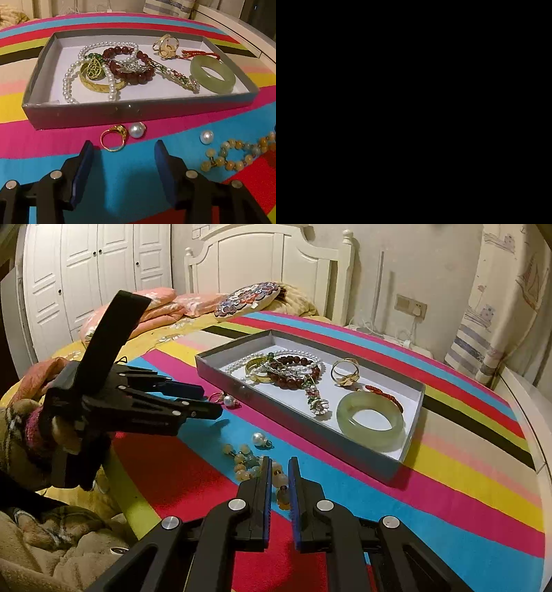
**Question:** Point (139, 194) is how far from the camera, in m? Round it. Tell me briefly.
**Answer:** The depth is 0.11 metres.

**Question:** Figure out whether point (23, 26) or the shallow grey tray at (137, 112) is nearer the camera. Tell me briefly.
**Answer:** The shallow grey tray at (137, 112) is nearer.

**Question:** I'd like the distance from the camera to point (21, 21). (in m) Round it. Tell me briefly.
**Answer:** Maybe 0.66 metres.

**Question:** If I'm looking through this camera, how far away is point (161, 99), in m? Round it. Tell me briefly.
**Answer:** Its depth is about 0.14 metres.

**Question:** Would point (48, 220) be farther from the viewpoint than point (141, 148)? True or false?
**Answer:** False

**Question:** how far between point (48, 220) and the shallow grey tray at (137, 112)
(in m) Round it. Tell me briefly.
**Answer:** Looks like 0.11 metres.

